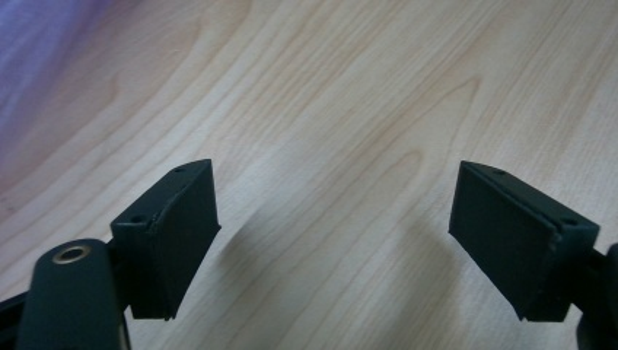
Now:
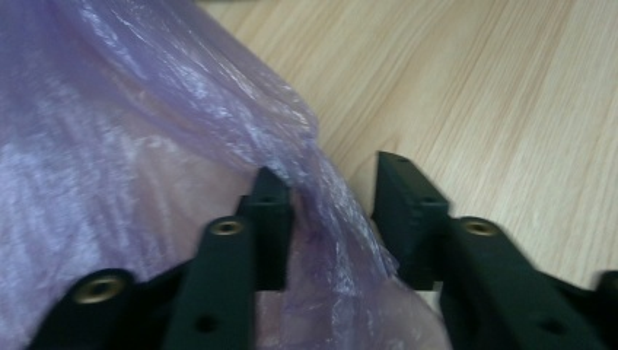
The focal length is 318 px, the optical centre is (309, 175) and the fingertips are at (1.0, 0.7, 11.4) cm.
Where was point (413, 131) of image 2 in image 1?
[490, 76]
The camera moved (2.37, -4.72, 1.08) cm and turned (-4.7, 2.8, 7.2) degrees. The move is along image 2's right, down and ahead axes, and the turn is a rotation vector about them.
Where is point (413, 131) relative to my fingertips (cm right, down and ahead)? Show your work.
Same point in image 1: (490, 76)
Lens distortion: small
Without the rotation = (490, 76) rotated by (4.7, -2.8, -7.2) degrees = (460, 28)
Parallax in y = 28 - 131 = -103 px
Pixels from centre = 28 - 175 = -147 px
Depth = (focal length × move down - pixels from centre × move ahead) / parallax = (318 × (-4.72) - (-147) × 1.08) / (-103) = (-1500.96 - (-158.76)) / (-103) = -1342.2 / (-103) = 13.0 cm
Right of the camera = (x - centre x) × depth / focal length = (413 - 309) × 13.0 / 318 = 4.3 cm
Down from the camera = (y - centre y) × depth / focal length = (131 - 175) × 13.0 / 318 = -1.8 cm
Offset = (right, down, depth) - fingertips = (4.3, -1.8, 13.0) - (1.0, 0.7, 11.4) = (3.3, -2.5, 1.6) cm
Between the fingers? no
